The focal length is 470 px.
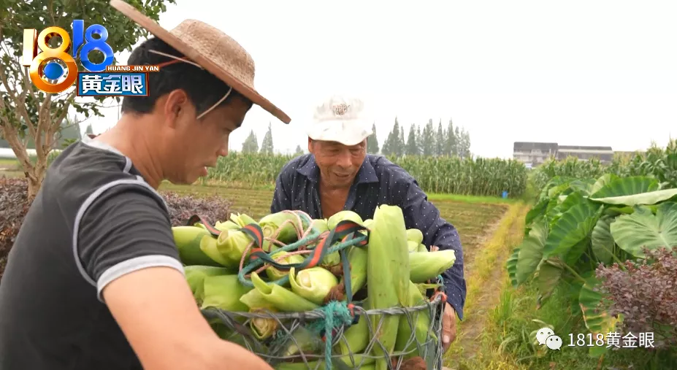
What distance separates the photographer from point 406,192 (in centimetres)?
228

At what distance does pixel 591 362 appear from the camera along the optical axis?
3875 mm

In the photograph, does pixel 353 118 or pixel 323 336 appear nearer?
pixel 323 336

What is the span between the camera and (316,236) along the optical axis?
1117 mm

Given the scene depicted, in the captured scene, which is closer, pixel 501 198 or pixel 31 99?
pixel 31 99

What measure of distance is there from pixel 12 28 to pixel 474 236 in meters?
9.54

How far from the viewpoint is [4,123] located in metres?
4.81

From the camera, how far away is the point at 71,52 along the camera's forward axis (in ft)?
13.5

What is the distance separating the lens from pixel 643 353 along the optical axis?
338cm

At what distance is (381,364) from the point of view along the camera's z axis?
1.05 metres

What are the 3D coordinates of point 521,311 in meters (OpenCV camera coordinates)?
(2.03, 1.41, 5.20)

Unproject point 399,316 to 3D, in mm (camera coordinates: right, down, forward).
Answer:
(142, 305, 1087)

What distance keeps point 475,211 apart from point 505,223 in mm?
3634

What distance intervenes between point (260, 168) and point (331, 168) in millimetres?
23233

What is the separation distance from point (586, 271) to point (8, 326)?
489 cm

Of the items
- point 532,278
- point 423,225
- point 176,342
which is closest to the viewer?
point 176,342

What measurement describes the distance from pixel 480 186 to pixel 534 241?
59.0ft

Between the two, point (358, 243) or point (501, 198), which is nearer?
point (358, 243)

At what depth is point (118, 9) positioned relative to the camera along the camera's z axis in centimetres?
104

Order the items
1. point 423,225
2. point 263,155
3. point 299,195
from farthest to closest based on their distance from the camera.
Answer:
point 263,155, point 299,195, point 423,225

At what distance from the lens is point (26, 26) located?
4.09 metres

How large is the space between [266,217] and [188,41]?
49cm

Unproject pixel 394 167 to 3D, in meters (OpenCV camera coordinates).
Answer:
(0.28, -0.09, 2.39)
